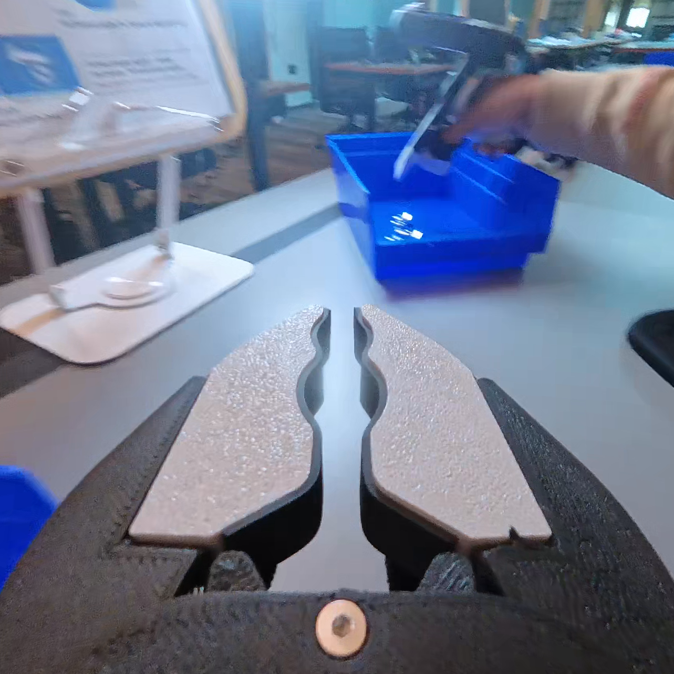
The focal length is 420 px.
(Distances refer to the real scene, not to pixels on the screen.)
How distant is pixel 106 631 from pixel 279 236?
576 mm

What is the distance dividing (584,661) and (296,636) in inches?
1.28

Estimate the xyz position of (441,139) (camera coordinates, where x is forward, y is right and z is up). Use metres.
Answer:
(0.476, 0.118, 0.224)

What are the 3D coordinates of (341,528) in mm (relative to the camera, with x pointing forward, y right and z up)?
(247, 3, -111)

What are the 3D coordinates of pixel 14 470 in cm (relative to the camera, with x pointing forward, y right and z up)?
(16.1, -12.1, -5.0)

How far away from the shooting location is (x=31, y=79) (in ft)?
1.016

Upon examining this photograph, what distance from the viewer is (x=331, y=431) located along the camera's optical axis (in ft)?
1.009

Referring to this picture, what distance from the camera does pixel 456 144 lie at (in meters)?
0.477

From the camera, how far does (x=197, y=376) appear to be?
96 millimetres

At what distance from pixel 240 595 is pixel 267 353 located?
2.29 inches

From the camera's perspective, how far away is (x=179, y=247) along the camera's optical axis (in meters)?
0.562

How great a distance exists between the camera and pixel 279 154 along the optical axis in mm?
4109

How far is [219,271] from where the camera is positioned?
19.94 inches

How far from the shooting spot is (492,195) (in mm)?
574

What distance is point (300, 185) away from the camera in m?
0.800
